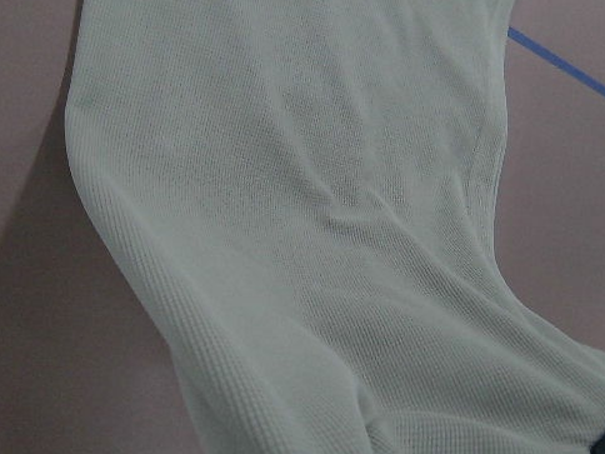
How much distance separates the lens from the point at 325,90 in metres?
0.405

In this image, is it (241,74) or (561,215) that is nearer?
(241,74)

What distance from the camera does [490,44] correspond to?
1.624 feet

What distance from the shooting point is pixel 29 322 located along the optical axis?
1.028ft

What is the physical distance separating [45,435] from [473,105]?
388mm

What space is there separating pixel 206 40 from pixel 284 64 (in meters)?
0.054

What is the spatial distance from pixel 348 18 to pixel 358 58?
0.029 meters

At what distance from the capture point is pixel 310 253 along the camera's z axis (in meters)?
0.389

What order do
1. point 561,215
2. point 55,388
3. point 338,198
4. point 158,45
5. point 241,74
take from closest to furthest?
point 55,388 < point 158,45 < point 241,74 < point 338,198 < point 561,215

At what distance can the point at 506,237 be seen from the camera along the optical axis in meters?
0.503

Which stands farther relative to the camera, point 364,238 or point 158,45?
point 364,238

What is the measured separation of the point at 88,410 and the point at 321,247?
175 mm

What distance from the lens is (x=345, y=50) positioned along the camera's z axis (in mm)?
418

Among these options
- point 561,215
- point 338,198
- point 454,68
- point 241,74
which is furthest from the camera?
point 561,215

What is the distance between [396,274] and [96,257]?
201 mm

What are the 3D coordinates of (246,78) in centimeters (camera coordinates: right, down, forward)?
(-3.6, -9.5, 37.8)

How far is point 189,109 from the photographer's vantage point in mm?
359

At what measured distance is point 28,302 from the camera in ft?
1.029

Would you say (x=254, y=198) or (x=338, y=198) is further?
(x=338, y=198)

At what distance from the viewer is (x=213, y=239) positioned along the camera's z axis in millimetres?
356

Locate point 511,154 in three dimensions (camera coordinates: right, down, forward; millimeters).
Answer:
(184, -64, 511)

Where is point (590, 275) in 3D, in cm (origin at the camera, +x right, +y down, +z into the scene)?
(28.0, 4.7, 55.9)

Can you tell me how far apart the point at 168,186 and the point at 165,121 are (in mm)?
39
